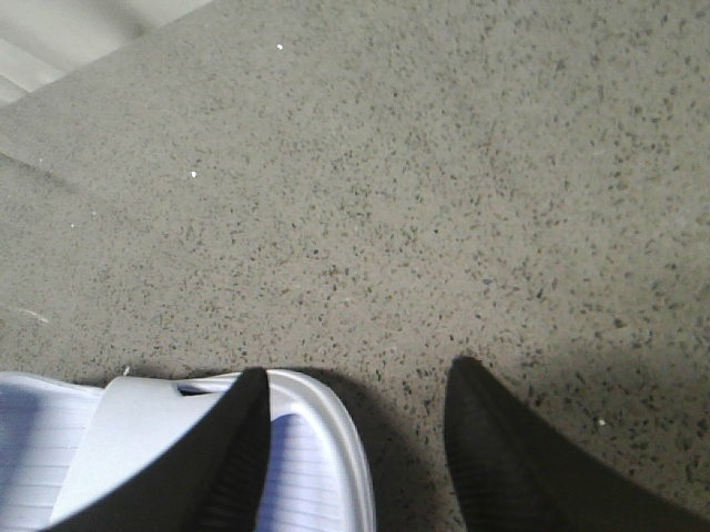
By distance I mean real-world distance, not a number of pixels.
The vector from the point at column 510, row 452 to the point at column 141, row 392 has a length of 19.0 centimetres.
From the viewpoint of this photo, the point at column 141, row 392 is 22.9 centimetres away.
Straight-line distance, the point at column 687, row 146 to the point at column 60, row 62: 60.0 centimetres.
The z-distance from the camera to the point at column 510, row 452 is 7.9 centimetres.
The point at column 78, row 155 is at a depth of 47.5 centimetres.
